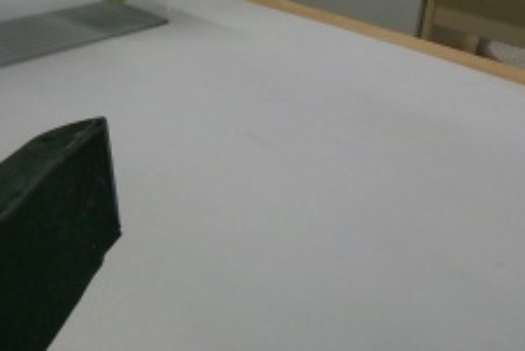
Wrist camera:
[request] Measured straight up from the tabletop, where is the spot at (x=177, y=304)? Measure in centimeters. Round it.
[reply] roughly 0 cm
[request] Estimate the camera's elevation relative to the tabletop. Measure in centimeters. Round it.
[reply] roughly 16 cm
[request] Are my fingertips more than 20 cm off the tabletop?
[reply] no
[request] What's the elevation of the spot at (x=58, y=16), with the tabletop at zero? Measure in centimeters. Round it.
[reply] roughly 3 cm
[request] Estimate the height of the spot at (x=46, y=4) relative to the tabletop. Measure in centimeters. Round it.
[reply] roughly 4 cm
